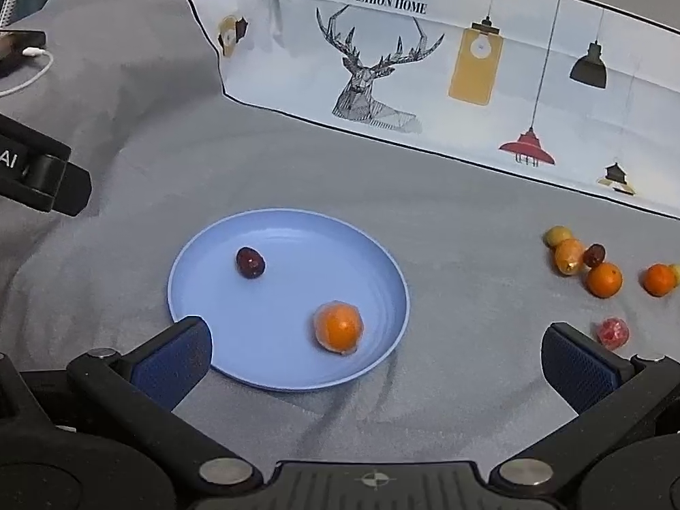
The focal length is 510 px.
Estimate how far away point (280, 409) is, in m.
0.34
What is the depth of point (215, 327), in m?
0.39
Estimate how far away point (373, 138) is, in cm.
66.6
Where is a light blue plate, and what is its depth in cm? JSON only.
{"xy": [319, 259], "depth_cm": 46.8}
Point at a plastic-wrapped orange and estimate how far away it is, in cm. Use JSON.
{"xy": [338, 324], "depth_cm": 38.0}
